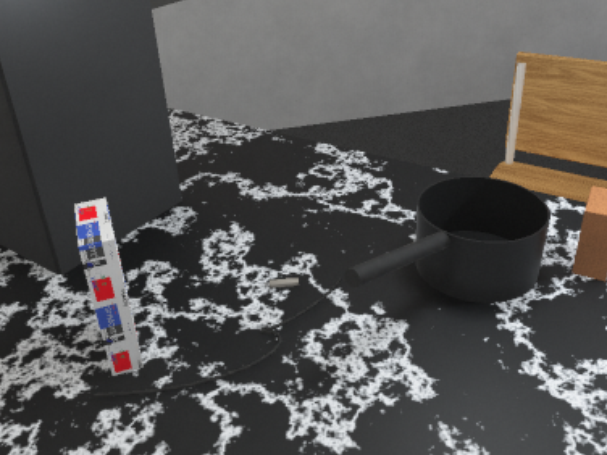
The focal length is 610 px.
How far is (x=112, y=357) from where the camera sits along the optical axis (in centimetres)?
70.0

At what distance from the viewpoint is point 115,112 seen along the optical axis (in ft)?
2.860

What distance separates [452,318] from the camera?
2.533ft

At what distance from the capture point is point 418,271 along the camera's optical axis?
0.852m

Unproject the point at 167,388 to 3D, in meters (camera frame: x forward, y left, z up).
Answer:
(0.690, 0.152, -0.178)

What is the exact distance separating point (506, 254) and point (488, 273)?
0.113 ft

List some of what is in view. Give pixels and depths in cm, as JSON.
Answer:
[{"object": "pot", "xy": [470, 258], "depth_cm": 76.1}, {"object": "box", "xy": [107, 284], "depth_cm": 64.9}]

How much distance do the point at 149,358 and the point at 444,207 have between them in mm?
464

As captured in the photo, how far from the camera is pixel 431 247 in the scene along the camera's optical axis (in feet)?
2.418

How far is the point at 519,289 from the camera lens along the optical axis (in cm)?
79.1

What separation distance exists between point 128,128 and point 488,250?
543mm

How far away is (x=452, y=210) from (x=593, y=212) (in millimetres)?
194

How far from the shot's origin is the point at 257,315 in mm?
792

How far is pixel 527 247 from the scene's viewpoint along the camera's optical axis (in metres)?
0.754

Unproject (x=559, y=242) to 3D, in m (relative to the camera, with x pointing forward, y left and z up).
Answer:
(0.897, -0.374, -0.021)
